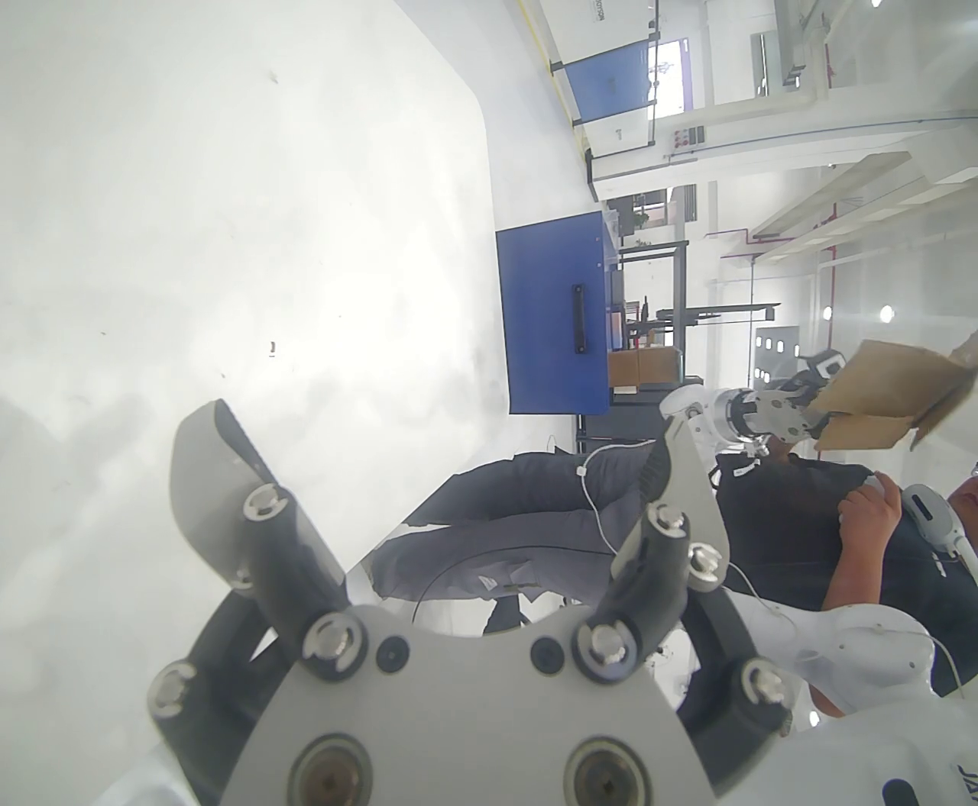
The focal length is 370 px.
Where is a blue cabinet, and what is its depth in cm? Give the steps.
Position in the image: (554, 312)
Edges: (554, 220), (569, 414)
Size in pixels = √((569 - 554)² + (414 - 220)²) = 195 px
Real size ≈ 39.1 cm
Distance = focal length × real size / size in pixels = 370 × 39.1 / 195 = 74.2 cm
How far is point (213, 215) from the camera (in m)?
0.228
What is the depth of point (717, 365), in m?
5.637
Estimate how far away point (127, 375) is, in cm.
18.7
